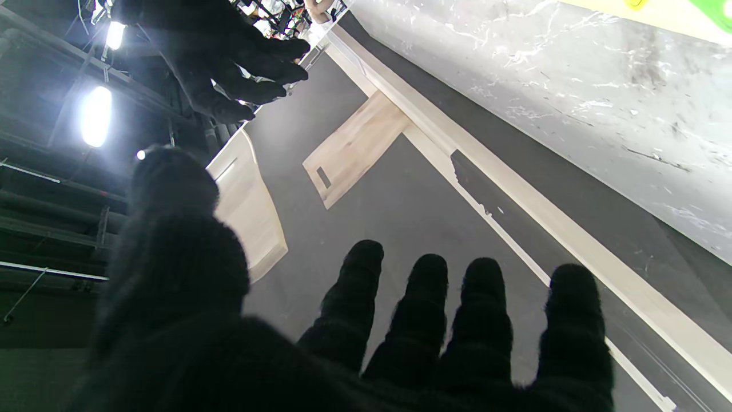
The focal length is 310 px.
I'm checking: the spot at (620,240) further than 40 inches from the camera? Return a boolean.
false

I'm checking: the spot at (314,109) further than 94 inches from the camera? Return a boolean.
false

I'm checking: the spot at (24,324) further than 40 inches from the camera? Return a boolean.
true

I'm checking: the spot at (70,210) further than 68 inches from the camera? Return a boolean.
true

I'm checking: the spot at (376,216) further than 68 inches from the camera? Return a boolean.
false

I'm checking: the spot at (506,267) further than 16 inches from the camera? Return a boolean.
true

